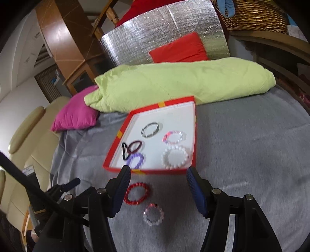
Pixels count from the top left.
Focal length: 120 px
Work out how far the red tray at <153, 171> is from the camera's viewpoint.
~25.4 cm
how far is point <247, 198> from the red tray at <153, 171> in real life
~21.0 cm
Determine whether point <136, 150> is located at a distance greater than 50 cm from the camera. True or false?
false
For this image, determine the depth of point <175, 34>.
~64.9 cm
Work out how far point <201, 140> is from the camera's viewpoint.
~27.8 cm
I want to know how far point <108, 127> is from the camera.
~58.1 cm
